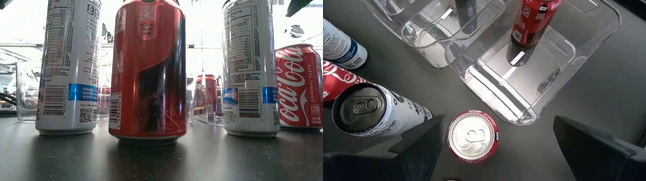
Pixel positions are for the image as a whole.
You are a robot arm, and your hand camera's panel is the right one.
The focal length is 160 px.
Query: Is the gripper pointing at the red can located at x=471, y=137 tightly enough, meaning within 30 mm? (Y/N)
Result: N.
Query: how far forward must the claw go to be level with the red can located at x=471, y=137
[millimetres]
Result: Around 66 mm to go.
